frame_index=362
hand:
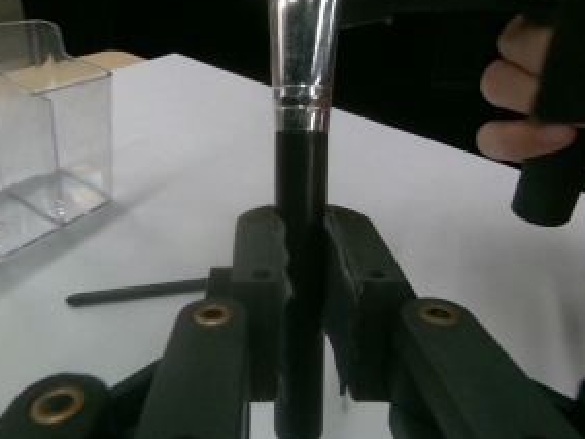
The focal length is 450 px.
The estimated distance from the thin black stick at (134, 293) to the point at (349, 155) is 10.0 inches.
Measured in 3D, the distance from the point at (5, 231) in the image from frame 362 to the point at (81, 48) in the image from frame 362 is 45.1 inches.
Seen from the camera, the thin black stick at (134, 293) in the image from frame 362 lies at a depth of 8.9 inches.
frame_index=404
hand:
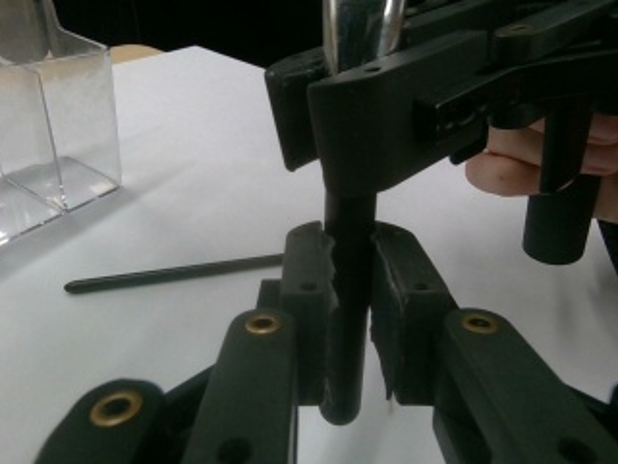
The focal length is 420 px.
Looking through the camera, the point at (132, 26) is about 45.3 inches away.
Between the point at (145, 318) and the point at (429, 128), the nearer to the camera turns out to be the point at (429, 128).
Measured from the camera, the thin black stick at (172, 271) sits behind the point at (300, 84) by 4.9 inches.
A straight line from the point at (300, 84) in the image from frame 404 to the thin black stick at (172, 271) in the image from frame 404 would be 5.9 inches long.
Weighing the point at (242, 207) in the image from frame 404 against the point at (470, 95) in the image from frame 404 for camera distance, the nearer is the point at (470, 95) in the image from frame 404.
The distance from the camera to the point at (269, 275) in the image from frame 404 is 8.9 inches.
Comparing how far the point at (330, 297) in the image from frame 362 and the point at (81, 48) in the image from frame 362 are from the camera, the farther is the point at (81, 48) in the image from frame 362.
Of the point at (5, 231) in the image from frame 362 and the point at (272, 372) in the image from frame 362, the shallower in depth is the point at (272, 372) in the image from frame 362.
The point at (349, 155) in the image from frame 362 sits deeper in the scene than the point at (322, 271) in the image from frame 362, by 13.0 inches.
